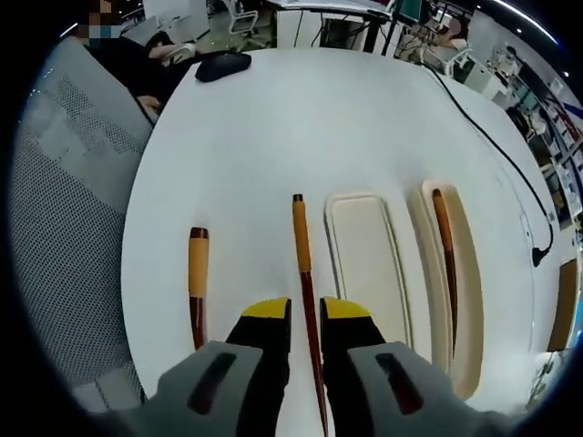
The white table seen at [274, 127] or the shorter orange-handled utensil seen at [198, 264]: which one is nearer the camera?
[A] the shorter orange-handled utensil
[B] the white table
A
What distance separates the spot at [352, 122] from the camera?
[A] 0.200 metres
[B] 0.351 metres
A
Which one is more in the foreground, the spot at [420, 162] or the long thin utensil seen at [301, 238]?
[A] the long thin utensil seen at [301, 238]
[B] the spot at [420, 162]
A
What's the camera's distance to the brown utensil seen at [448, 248]?
[A] 0.136 metres
[B] 0.200 metres
A
